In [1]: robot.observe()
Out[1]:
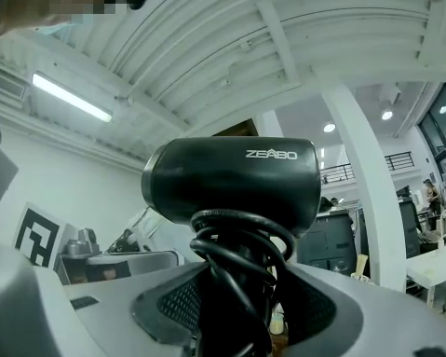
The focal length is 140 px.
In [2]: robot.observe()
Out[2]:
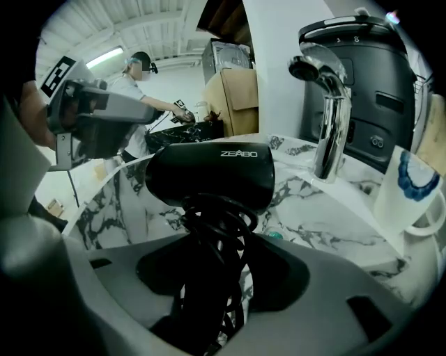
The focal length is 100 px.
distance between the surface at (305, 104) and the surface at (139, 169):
0.77 m
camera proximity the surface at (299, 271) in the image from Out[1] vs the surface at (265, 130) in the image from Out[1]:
the surface at (299, 271) in the image from Out[1]
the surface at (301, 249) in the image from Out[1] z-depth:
1.04 m
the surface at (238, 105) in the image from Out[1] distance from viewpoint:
1.61 m
